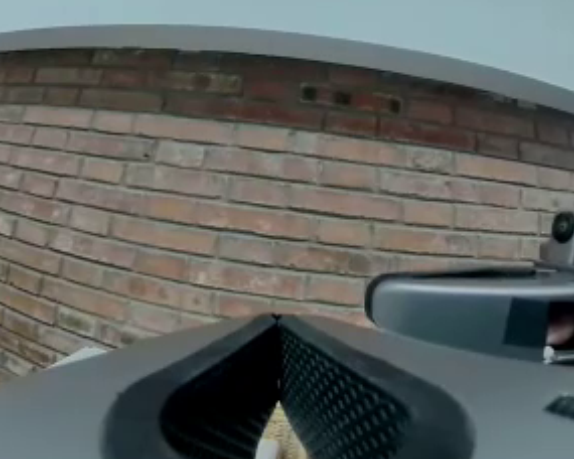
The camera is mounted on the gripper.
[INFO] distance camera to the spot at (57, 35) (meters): 0.509
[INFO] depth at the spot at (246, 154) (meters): 0.621
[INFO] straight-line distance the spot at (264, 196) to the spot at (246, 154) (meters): 0.099
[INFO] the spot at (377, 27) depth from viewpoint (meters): 0.475
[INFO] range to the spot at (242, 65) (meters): 0.617
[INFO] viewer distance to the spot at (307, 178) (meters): 0.622
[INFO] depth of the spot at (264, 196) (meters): 0.622
